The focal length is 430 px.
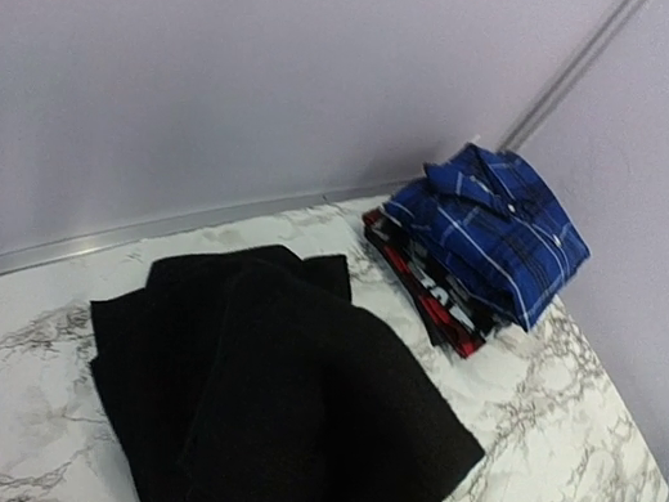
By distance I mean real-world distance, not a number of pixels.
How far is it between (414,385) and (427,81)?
1.627 ft

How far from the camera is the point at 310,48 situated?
372 millimetres

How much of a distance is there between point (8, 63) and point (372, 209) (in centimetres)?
48.4

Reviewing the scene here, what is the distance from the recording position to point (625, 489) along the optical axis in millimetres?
495

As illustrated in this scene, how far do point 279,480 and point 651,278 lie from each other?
757 millimetres

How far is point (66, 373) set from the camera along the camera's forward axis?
0.314 m

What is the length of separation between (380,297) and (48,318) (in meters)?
0.366

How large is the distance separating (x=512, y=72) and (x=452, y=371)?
0.440 m

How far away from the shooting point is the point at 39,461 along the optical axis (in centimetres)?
26.1

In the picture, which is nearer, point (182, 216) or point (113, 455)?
point (113, 455)

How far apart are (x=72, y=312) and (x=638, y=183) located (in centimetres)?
81.1

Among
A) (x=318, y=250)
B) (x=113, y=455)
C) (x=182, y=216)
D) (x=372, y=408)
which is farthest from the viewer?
(x=318, y=250)

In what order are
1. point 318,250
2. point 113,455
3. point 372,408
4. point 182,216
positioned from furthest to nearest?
point 318,250
point 182,216
point 113,455
point 372,408

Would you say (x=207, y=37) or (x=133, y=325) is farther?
(x=133, y=325)

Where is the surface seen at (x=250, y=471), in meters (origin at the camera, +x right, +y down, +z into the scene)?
(-0.017, 0.045, 0.080)

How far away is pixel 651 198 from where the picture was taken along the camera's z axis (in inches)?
23.07

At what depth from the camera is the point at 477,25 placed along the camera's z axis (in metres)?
0.450

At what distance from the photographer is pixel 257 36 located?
33.0 cm

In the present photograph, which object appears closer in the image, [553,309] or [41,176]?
[41,176]

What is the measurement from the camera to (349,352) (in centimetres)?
7.8

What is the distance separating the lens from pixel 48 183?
1.068ft

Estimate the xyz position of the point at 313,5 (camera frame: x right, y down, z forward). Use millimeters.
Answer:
(-17, -209, 330)

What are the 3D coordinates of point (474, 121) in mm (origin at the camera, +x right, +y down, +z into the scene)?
(222, -207, 649)
